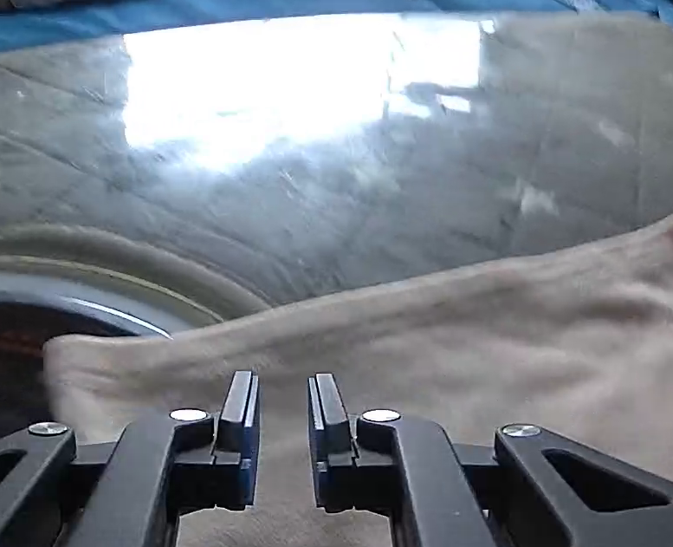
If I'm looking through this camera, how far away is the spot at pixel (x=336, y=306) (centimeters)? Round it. 22
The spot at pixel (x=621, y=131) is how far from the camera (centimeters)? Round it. 34
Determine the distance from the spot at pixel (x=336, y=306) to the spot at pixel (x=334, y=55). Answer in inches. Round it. 8
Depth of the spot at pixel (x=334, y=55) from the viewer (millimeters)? 374
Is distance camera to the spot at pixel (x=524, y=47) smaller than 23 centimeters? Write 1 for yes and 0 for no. 0
